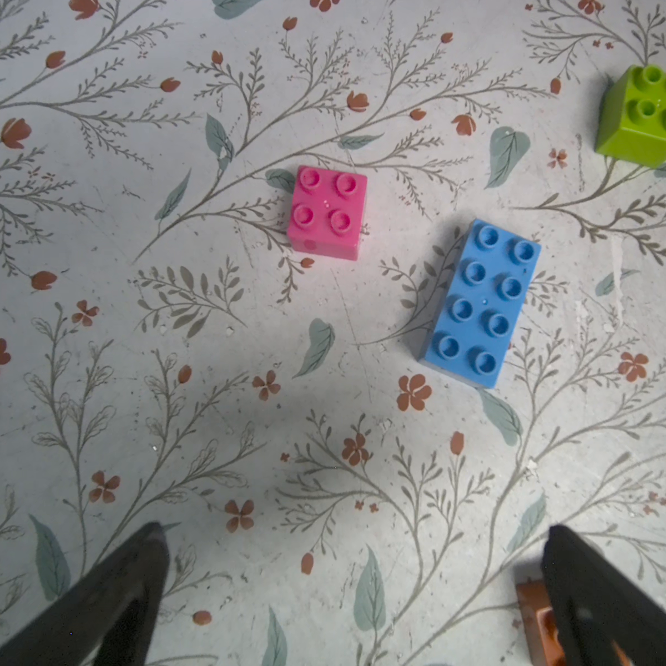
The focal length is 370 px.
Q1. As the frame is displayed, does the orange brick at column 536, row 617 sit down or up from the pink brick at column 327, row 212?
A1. down

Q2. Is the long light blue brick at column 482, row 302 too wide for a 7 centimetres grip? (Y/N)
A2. N

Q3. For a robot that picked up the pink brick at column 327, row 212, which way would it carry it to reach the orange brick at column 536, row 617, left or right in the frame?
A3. right

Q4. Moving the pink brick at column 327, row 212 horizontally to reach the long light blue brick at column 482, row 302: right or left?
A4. right

